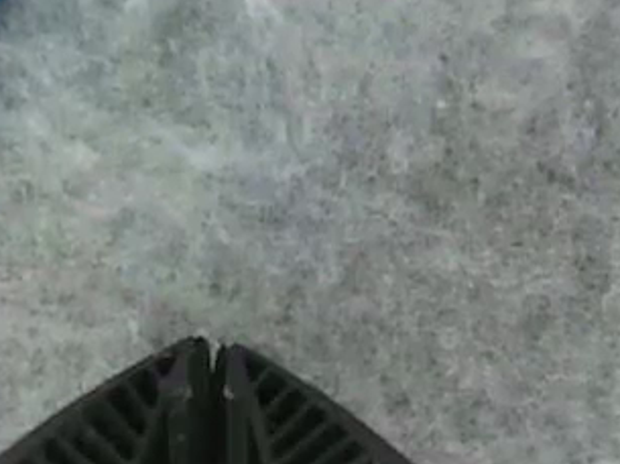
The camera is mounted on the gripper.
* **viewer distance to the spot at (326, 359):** 14.1 cm
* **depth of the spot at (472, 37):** 14.6 cm
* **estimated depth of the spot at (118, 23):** 13.3 cm
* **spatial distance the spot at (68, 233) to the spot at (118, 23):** 3.2 cm
